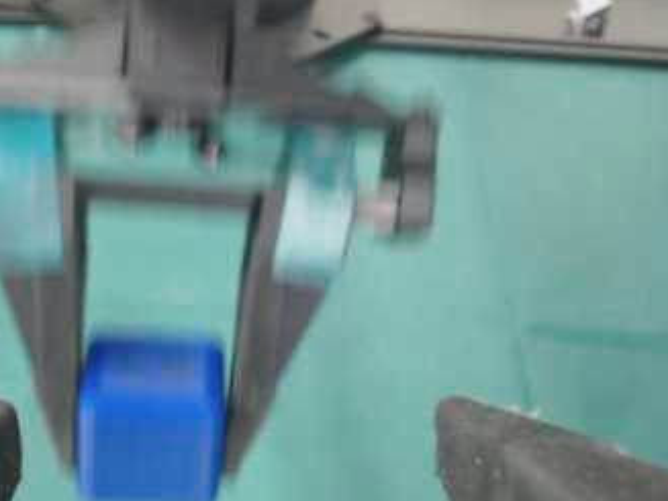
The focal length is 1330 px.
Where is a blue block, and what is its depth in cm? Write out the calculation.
Position in the image: (152, 399)
Opposite edges: (78, 418), (222, 424)
Size in the image = √((222 - 78)² + (424 - 418)²) = 144 px
True size ≈ 3.1 cm
Depth = focal length × true size / size in the image = 1330 × 3.1 / 144 = 28.6 cm
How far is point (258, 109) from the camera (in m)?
0.28
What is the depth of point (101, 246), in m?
0.60
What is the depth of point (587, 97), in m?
0.74
